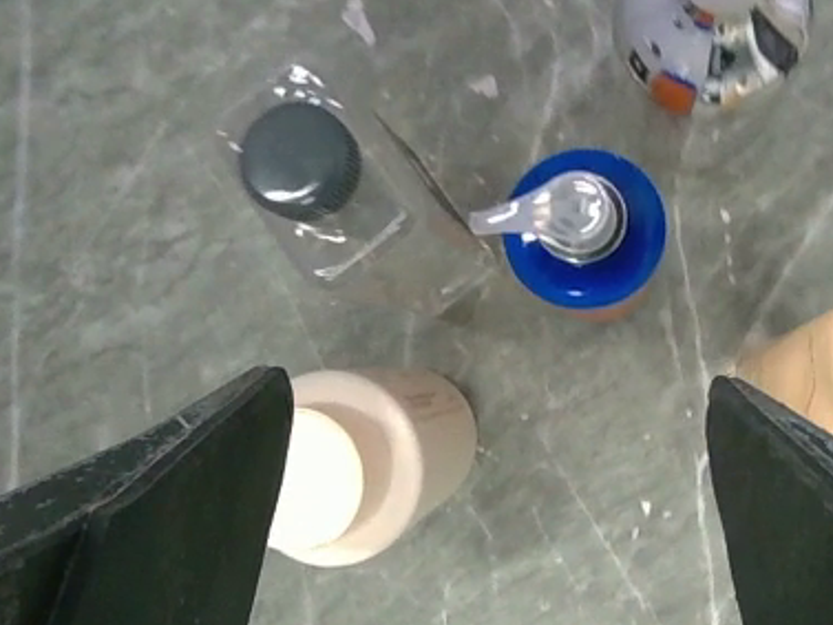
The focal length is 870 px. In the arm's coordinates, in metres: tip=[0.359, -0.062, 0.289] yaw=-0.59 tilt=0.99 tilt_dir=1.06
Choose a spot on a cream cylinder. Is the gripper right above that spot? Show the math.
Cream cylinder: at (389, 422)
Going straight down, the gripper lands at: (584, 384)
Gap right in the image ≈ -0.063 m
Gap up in the image ≈ -0.013 m
Image right, in the arm's axes = (cos(yaw), sin(yaw)) = (cos(-0.59), sin(-0.59)) = (0.831, -0.556)
Image up, in the arm's axes = (-sin(yaw), cos(yaw)) = (0.556, 0.831)
Move = gap right * image right + gap up * image up = -0.063 * (0.831, -0.556) + (-0.013) * (0.556, 0.831) = (-0.060, 0.024) m
Goal = tip + move = (0.359, -0.062) + (-0.060, 0.024) = (0.299, -0.038) m
Length of the move = sqrt((-0.060)^2 + 0.024^2) = 0.065 m
Lined up (within 0.02 m)? 0.065 >= 0.02, so no
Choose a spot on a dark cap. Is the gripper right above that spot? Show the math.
Dark cap: at (301, 162)
Going straight down, the gripper lands at: (584, 384)
Gap right in the image ≈ -0.076 m
Gap up in the image ≈ 0.066 m
Image right, in the arm's axes = (cos(yaw), sin(yaw)) = (cos(-0.59), sin(-0.59)) = (0.831, -0.556)
Image up, in the arm's axes = (-sin(yaw), cos(yaw)) = (0.556, 0.831)
Move = gap right * image right + gap up * image up = -0.076 * (0.831, -0.556) + 0.066 * (0.556, 0.831) = (-0.026, 0.097) m
Goal = tip + move = (0.359, -0.062) + (-0.026, 0.097) = (0.333, 0.035) m
Length of the move = sqrt((-0.026)^2 + 0.097^2) = 0.100 m
Lined up (within 0.02 m)? 0.100 >= 0.02, so no
